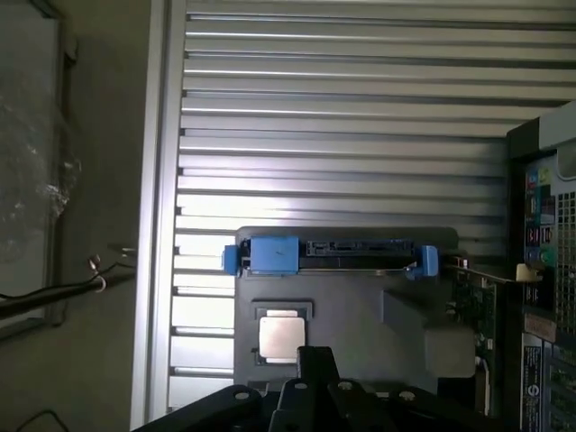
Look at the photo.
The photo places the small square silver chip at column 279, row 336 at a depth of 32.2 centimetres.
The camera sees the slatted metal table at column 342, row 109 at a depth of 35.6 centimetres.
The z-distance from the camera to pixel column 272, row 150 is 35.6 centimetres.
